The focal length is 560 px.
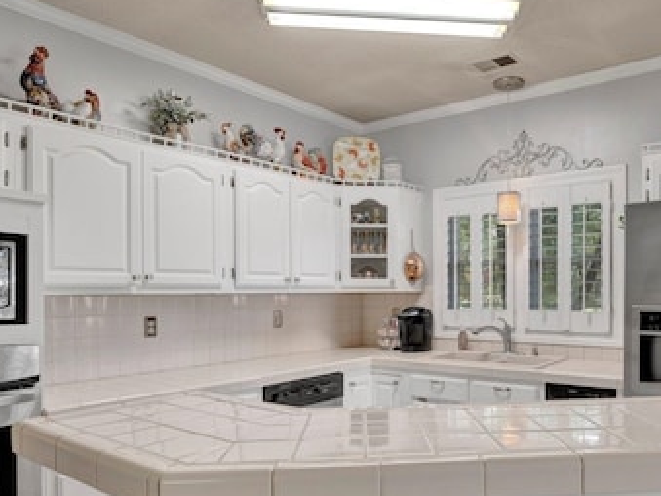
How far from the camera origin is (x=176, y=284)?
295 cm

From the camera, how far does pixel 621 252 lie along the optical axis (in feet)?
9.89

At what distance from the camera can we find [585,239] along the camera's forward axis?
317 centimetres

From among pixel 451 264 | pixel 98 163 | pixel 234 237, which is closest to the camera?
pixel 98 163

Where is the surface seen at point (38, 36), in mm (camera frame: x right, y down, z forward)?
(-1261, -926, 2872)

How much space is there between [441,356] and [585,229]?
1195 millimetres

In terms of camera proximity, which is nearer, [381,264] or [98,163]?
[98,163]

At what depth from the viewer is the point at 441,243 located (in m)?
3.89

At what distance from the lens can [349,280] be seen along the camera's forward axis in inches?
151

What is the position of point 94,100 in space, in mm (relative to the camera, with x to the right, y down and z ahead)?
(-1034, -653, 2856)

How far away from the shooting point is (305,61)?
3.29 meters

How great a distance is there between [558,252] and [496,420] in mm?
2466

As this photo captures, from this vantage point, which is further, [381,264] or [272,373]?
[381,264]

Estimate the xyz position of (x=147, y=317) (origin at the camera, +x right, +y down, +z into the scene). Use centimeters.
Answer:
(-94, 38, 318)

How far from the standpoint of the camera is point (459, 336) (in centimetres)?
368

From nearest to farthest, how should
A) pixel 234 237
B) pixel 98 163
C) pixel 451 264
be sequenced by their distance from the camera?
pixel 98 163 → pixel 234 237 → pixel 451 264

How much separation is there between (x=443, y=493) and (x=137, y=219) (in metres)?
2.29

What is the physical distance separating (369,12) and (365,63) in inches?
28.6

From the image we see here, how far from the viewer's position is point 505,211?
3235 mm

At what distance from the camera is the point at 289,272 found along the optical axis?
348cm

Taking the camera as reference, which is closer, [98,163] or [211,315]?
[98,163]

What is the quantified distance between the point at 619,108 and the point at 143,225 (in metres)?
2.65

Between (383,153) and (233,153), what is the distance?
1.36 meters
